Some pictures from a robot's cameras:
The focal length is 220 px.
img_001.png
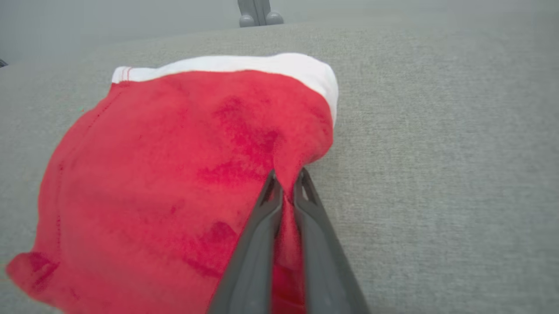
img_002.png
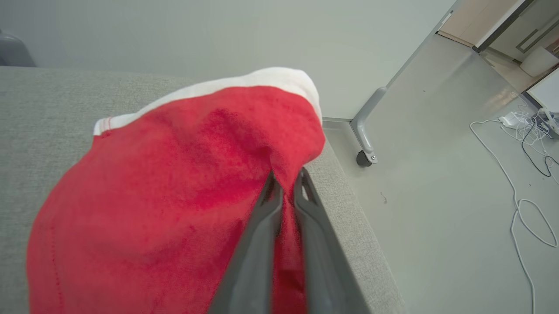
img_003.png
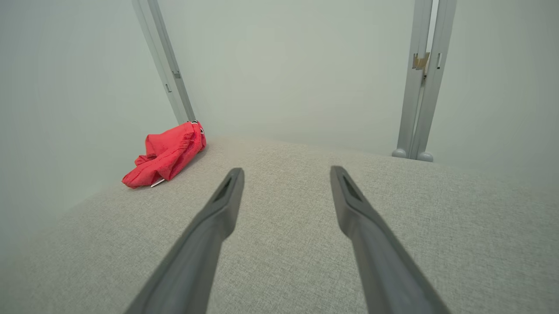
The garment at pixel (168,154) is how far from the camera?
408 mm
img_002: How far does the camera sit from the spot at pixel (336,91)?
760 mm
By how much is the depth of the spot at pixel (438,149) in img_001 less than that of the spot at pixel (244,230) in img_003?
121 mm
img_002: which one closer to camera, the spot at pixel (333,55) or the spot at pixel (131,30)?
the spot at pixel (131,30)
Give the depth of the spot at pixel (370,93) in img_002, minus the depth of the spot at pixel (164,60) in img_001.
572 mm
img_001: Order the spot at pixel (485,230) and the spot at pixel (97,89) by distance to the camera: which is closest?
the spot at pixel (485,230)
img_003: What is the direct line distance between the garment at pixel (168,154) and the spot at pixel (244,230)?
239 mm
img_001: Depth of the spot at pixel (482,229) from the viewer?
117 mm
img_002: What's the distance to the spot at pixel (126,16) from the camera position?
411 mm
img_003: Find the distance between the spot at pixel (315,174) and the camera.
346 mm
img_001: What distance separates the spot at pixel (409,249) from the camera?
117 mm
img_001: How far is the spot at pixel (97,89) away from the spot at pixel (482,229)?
355 mm
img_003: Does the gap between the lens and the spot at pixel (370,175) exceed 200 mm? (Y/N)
Y
